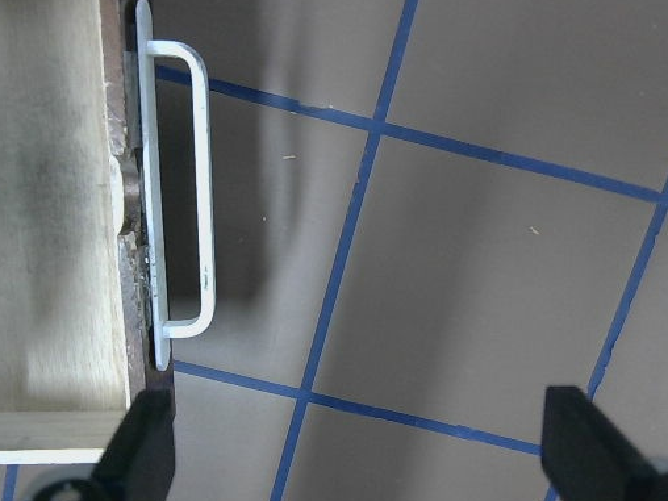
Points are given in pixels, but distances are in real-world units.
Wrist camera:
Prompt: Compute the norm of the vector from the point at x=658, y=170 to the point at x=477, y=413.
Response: 0.246m

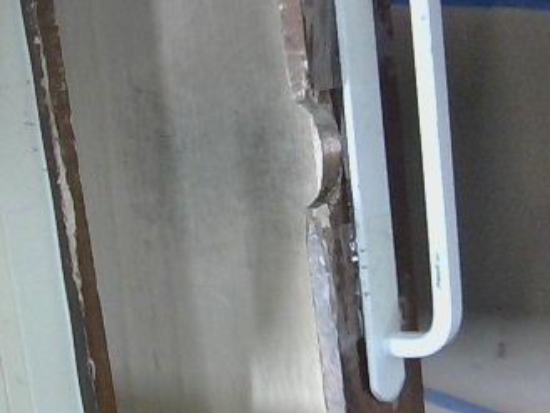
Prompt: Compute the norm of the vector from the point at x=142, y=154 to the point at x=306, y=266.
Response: 0.116m

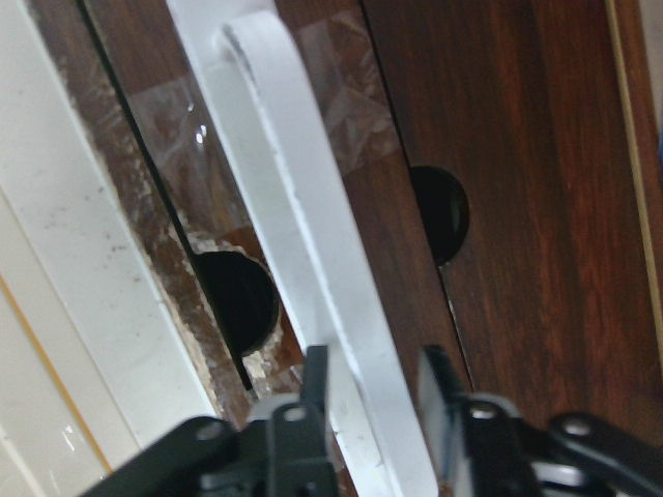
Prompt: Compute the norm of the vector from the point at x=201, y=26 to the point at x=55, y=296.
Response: 0.093m

